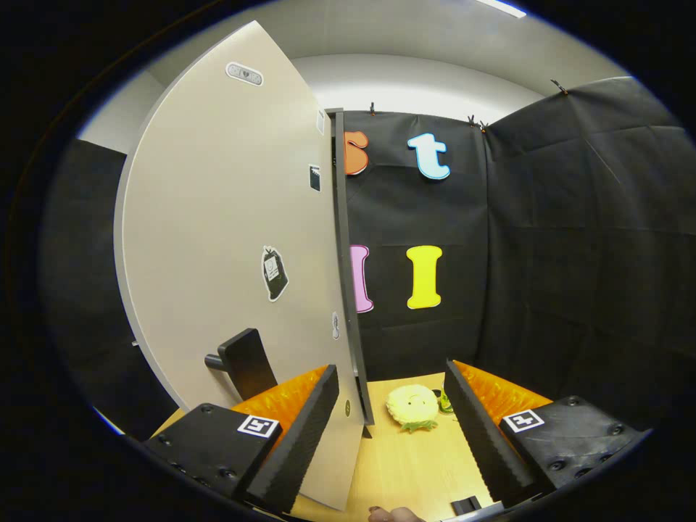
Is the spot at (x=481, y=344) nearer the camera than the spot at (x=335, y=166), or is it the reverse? spot at (x=335, y=166)
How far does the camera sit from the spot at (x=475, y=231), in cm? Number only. 93.0
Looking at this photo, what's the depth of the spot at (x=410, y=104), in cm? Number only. 90.7
